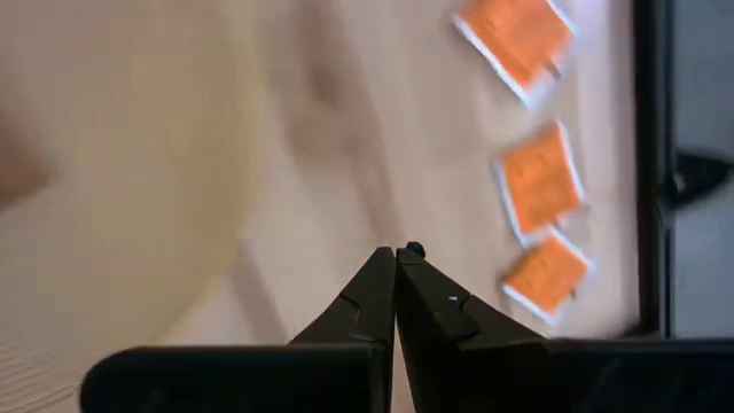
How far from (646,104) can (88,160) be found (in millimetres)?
401

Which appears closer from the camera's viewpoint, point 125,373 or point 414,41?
point 125,373

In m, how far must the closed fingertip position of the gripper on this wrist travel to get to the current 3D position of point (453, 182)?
0.17

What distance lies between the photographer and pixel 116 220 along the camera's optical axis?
0.694ft

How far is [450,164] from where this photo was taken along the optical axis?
26.6cm

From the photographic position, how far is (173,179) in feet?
0.71

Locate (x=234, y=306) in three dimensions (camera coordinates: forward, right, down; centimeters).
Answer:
(24.5, -8.6, 6.5)

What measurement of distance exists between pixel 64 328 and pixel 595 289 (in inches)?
15.95

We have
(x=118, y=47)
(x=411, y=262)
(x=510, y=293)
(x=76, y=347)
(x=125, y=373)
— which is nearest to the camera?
(x=125, y=373)

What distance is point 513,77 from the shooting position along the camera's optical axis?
0.26 meters

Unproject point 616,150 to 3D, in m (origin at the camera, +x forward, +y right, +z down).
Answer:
(0.308, 0.208, -0.046)

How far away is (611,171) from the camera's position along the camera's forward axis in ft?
1.02

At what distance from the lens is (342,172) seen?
0.24 m

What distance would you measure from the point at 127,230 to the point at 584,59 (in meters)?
0.33

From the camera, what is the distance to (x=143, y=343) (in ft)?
0.77

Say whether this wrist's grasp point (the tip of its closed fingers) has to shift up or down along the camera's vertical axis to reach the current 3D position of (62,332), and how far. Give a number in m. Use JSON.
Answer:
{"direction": "down", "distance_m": 0.055}

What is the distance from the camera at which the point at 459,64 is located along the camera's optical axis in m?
0.25

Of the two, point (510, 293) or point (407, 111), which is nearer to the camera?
point (407, 111)

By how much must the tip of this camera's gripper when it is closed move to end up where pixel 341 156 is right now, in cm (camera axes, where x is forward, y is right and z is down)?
(13.2, -2.6, -5.1)

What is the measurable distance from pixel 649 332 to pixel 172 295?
1.464ft

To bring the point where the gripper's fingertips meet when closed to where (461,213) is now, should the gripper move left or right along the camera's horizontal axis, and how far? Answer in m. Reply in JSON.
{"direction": "right", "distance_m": 0.060}

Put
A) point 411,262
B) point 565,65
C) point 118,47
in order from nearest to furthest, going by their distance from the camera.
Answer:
point 411,262
point 118,47
point 565,65

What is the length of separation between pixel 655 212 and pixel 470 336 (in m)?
0.38

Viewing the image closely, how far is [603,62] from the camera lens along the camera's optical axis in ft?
0.94

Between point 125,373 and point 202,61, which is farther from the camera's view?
point 202,61

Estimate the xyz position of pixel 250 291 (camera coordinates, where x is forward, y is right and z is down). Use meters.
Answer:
(0.245, -0.076, 0.056)

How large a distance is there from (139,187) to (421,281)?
192 millimetres
